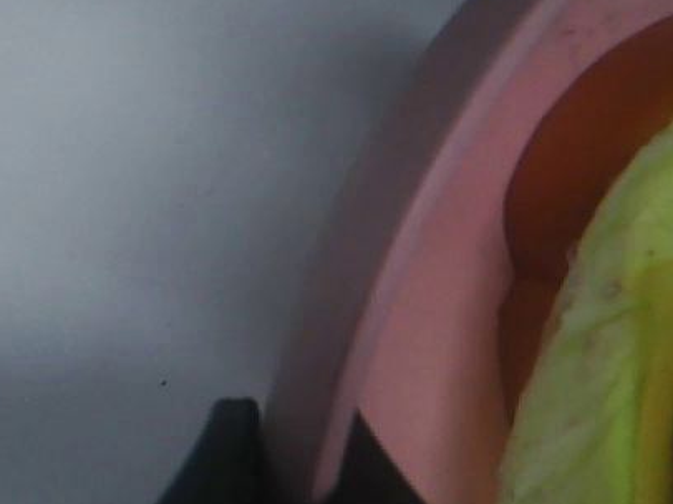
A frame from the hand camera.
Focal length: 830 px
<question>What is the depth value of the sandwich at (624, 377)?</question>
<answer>0.125 metres</answer>
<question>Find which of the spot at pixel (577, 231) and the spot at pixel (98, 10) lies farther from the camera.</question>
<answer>The spot at pixel (98, 10)</answer>
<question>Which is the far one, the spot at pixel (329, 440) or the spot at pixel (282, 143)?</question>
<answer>The spot at pixel (282, 143)</answer>
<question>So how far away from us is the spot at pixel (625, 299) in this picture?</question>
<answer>0.125 metres</answer>
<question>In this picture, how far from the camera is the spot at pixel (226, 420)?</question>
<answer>0.107 metres</answer>
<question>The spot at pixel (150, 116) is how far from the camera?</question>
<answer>0.220 metres</answer>
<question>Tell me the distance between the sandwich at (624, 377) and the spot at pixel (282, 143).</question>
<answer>0.146 metres</answer>
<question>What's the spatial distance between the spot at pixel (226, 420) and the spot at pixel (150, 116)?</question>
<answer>0.132 metres</answer>
